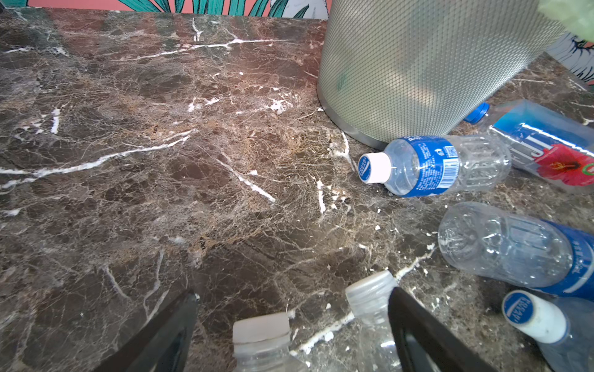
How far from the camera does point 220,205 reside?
222 millimetres

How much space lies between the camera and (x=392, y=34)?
190 millimetres

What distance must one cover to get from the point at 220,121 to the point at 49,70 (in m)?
0.244

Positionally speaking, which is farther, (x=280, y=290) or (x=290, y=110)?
(x=290, y=110)

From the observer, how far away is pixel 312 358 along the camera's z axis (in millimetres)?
169

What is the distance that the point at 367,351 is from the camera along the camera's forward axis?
0.176m

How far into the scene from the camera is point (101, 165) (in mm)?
226

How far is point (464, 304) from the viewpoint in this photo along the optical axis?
0.671ft

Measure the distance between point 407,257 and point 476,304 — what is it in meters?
0.072

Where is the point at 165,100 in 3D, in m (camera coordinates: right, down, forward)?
(-0.170, -0.100, 0.283)

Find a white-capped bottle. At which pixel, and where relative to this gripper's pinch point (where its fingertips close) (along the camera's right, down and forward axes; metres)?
(260, 331), offset (-0.019, 0.042, 0.042)

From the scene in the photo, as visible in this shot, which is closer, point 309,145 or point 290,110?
point 309,145

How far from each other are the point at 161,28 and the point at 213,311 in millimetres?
421

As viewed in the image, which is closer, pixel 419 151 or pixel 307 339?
pixel 307 339

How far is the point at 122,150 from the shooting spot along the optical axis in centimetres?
23.8

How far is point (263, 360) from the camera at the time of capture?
0.131 m

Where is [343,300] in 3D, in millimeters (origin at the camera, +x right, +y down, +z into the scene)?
(48, 104, 193)

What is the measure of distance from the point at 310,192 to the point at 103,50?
371 millimetres
